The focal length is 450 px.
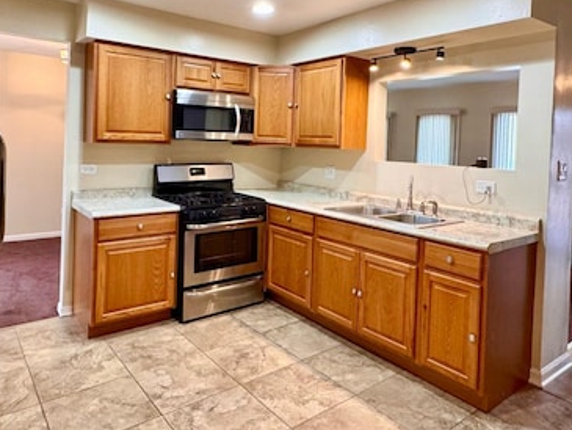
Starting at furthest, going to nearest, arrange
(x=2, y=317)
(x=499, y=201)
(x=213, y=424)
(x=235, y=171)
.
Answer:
(x=235, y=171), (x=2, y=317), (x=499, y=201), (x=213, y=424)

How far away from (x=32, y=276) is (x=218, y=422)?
333cm

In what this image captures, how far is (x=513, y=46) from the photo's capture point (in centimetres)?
290

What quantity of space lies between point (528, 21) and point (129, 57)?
9.11ft

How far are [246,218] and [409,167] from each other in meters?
1.43

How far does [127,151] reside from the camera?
3.88m

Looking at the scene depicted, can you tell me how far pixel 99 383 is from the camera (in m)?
2.79

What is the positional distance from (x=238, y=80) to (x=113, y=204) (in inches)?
62.2

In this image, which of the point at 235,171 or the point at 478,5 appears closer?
the point at 478,5

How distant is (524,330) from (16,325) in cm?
362

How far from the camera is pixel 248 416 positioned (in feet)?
8.19

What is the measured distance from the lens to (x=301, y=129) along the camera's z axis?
417cm

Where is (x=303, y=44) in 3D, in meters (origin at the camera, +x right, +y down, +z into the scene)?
(0.16, -1.57, 4.04)

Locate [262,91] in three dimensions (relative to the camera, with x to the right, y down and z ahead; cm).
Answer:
(-22, -118, 423)

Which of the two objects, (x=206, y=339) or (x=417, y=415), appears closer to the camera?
(x=417, y=415)

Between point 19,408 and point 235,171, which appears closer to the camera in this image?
point 19,408

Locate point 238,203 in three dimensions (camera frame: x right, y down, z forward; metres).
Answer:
(-0.40, -0.12, 3.86)

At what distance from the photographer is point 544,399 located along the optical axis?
2.77 m

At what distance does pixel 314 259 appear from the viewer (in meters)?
3.59

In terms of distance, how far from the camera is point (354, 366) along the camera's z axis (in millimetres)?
3085

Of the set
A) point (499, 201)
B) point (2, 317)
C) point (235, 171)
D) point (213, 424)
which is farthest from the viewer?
point (235, 171)

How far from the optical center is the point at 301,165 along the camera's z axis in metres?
4.71

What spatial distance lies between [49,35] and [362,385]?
3.37m
